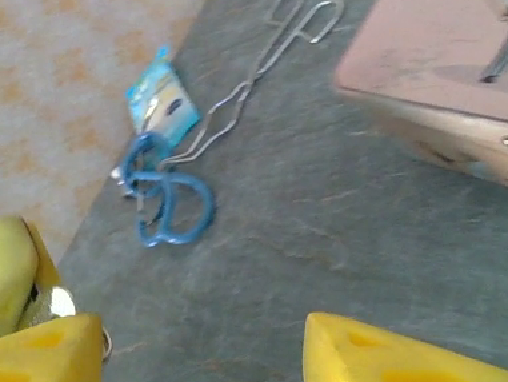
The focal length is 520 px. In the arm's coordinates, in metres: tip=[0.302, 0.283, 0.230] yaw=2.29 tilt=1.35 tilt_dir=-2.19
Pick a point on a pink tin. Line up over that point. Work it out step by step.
Pink tin: pixel (438, 39)
Where the gripper would land: below the picture
Offset right in the picture ≈ 0.043 m
Offset up in the picture ≈ 0.179 m
Picture right, in the arm's axes = (cos(yaw), sin(yaw)) = (cos(2.29), sin(2.29)) = (-0.659, 0.752)
Picture up, in the arm's axes = (-sin(yaw), cos(yaw)) = (-0.752, -0.659)
Move = offset right · picture right + offset up · picture up = 0.043 · (-0.659, 0.752) + 0.179 · (-0.752, -0.659) = (-0.163, -0.086) m
New position = tip + move = (0.302, 0.283) + (-0.163, -0.086) = (0.139, 0.197) m
Distance to move = √((-0.163)² + (-0.086)²) = 0.184 m
Lined up before the move (within 0.02 m)? 0.184 ≥ 0.02, so no
